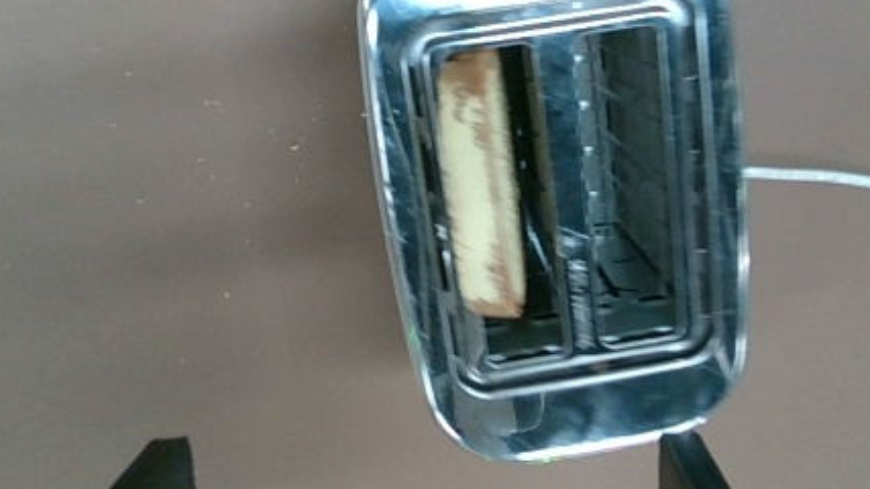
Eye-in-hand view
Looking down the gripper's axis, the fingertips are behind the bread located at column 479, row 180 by 0.162 m.
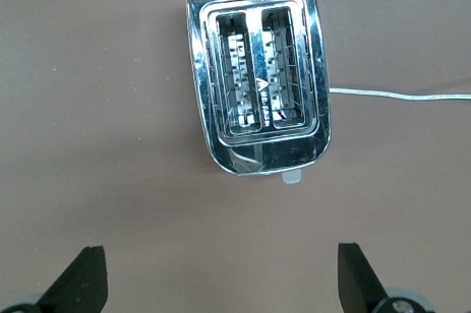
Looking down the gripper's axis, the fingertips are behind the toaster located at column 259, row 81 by 0.301 m.
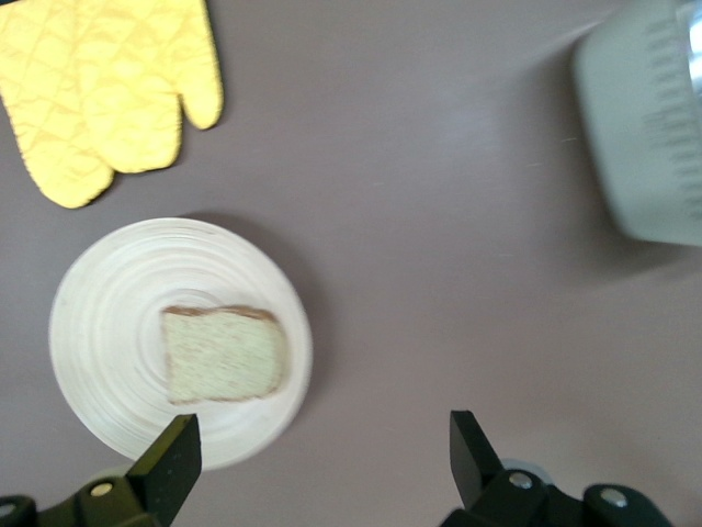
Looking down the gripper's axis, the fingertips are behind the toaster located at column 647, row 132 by 0.243 m.
